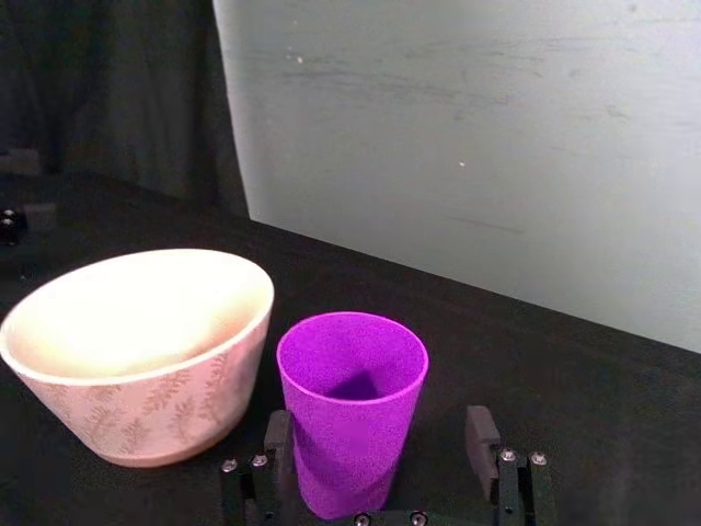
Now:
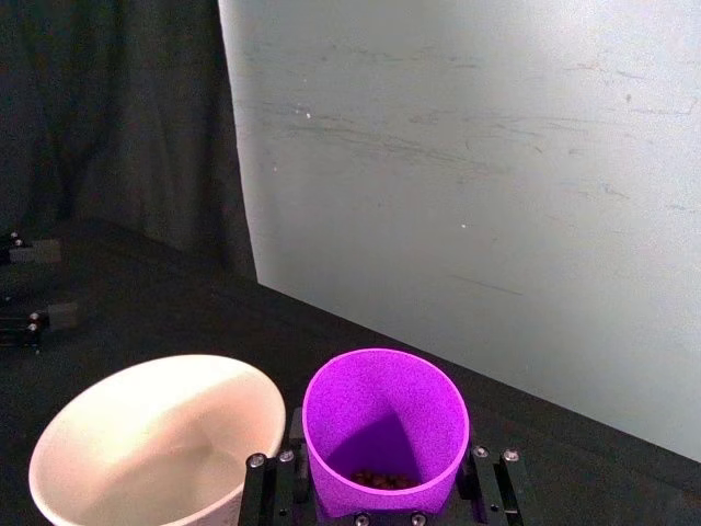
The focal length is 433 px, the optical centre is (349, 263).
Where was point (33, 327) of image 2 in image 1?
[8, 221]
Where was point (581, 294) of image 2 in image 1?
[584, 226]
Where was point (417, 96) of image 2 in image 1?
[412, 29]
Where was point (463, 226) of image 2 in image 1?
[462, 164]
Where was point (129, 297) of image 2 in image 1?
[119, 234]
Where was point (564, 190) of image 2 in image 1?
[566, 116]
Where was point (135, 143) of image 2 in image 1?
[123, 94]
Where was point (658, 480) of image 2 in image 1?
[669, 371]
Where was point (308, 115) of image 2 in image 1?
[299, 60]
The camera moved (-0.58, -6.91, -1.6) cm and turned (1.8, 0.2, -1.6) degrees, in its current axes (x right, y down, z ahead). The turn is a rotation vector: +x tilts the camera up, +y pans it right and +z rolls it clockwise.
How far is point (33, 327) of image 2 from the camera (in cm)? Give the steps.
Match in image 1: (8, 221)
Lens distortion: small
Without the rotation = (8, 221) rotated by (-1.8, -0.2, 1.6) degrees = (8, 225)
Parallax in y = 225 - 327 = -102 px
Pixels from centre = 225 - 263 = -38 px
Depth = (focal length * move down - pixels from centre * move ahead) / parallax = (433 * (-6.91) - (-38) * (-1.6)) / (-102) = (-2992.03 - 60.8) / (-102) = -3052.83 / (-102) = 29.9 cm
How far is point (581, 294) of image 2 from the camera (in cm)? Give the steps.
Match in image 1: (584, 226)
Lens distortion: small
Without the rotation = (584, 226) rotated by (-1.8, -0.2, 1.6) degrees = (582, 246)
Parallax in y = 246 - 294 = -48 px
Pixels from centre = 246 - 263 = -17 px
Depth = (focal length * move down - pixels from centre * move ahead) / parallax = (433 * (-6.91) - (-17) * (-1.6)) / (-48) = (-2992.03 - 27.2) / (-48) = -3019.23 / (-48) = 62.9 cm
